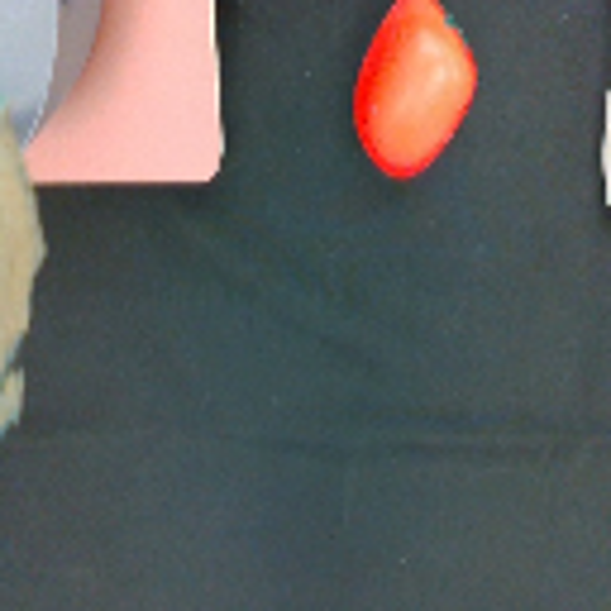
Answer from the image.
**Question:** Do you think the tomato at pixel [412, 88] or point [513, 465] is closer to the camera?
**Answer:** the tomato at pixel [412, 88]

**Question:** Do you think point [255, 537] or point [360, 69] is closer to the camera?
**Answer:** point [360, 69]

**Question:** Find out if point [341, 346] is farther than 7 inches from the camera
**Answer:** yes

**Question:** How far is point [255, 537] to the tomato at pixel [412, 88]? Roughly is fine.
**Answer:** 10 inches

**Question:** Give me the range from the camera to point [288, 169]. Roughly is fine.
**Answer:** 13 inches

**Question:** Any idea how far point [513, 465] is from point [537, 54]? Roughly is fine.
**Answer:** 8 inches

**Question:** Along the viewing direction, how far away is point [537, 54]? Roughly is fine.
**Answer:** 12 inches

